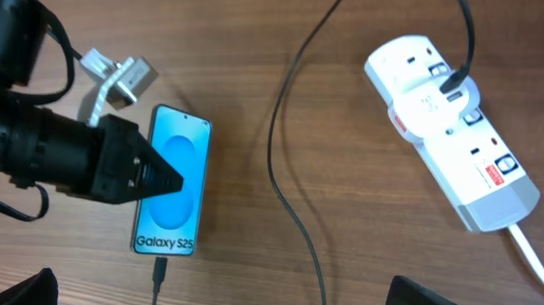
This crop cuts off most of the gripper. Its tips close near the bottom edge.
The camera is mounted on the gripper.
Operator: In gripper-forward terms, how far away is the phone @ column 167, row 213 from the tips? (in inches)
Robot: Around 9in.
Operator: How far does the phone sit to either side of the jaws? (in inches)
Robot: 2in left.
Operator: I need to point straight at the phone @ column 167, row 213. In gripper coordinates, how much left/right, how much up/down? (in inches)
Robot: 2in left; 5in down.
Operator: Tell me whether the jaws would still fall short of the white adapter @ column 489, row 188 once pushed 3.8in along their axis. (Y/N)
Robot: Y.
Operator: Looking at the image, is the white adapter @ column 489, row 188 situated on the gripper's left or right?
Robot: Right.
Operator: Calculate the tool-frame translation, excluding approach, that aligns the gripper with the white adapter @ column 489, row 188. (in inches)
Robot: 10in right; 3in down.
